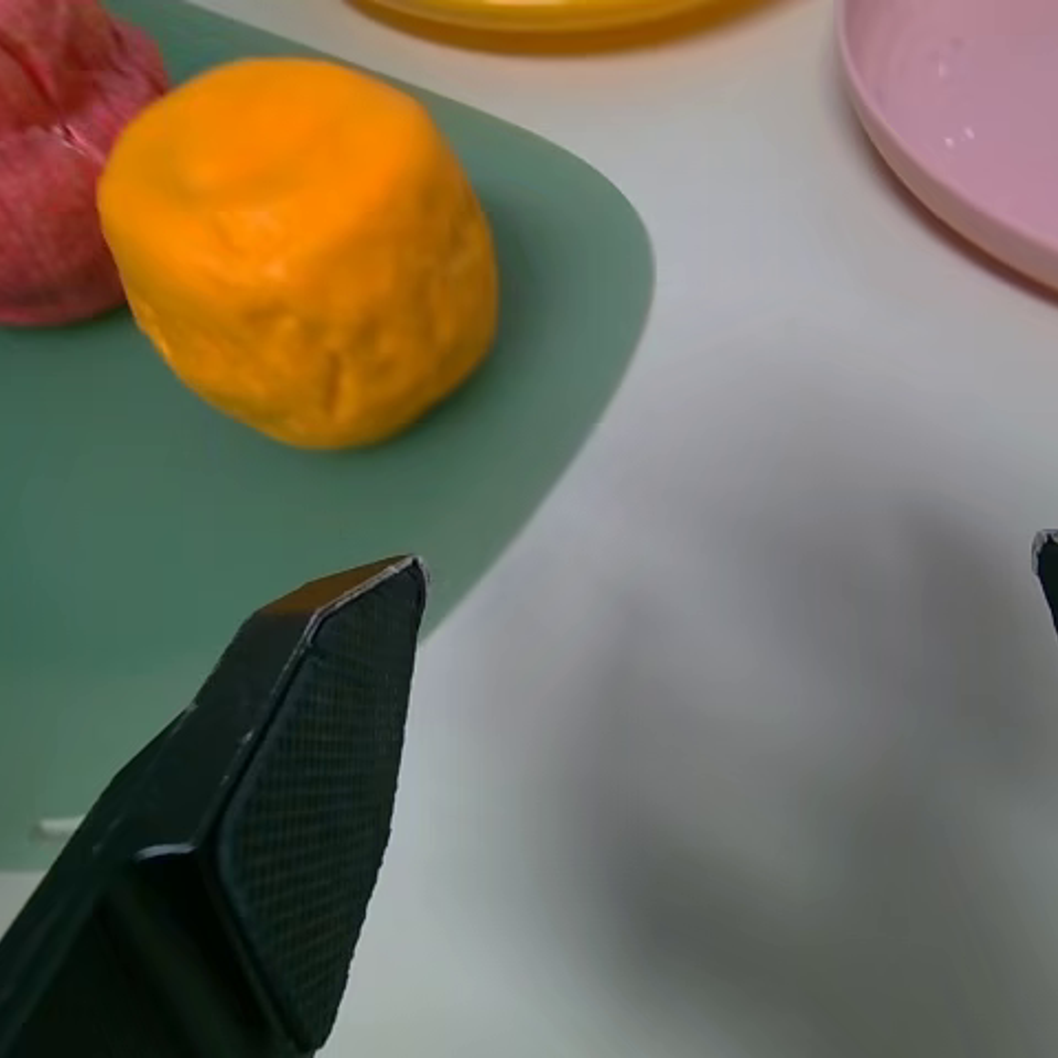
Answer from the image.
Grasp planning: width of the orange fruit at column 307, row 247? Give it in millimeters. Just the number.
64
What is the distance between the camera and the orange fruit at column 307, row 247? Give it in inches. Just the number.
5.3
